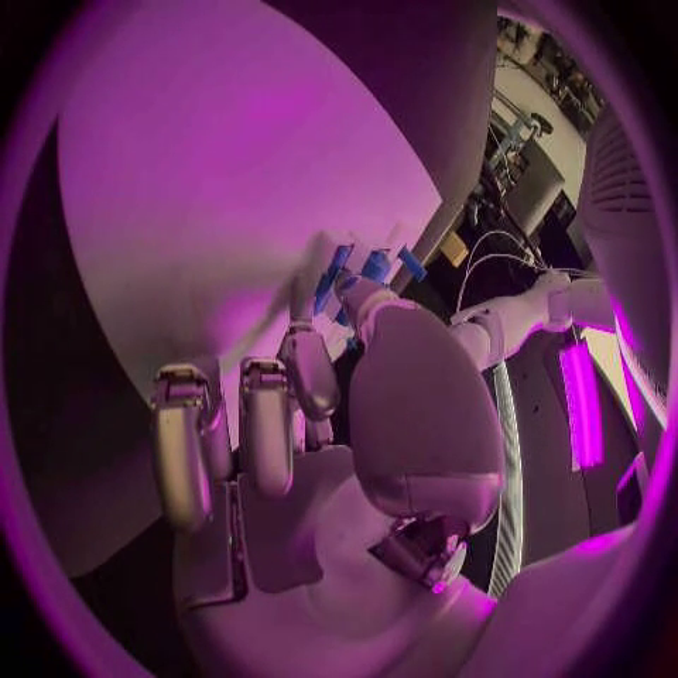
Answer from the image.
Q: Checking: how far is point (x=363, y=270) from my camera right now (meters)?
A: approximately 0.145 metres
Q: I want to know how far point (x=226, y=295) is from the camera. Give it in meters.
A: approximately 0.083 metres
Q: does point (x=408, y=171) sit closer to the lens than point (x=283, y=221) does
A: nope
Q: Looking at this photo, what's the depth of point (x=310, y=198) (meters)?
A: approximately 0.085 metres
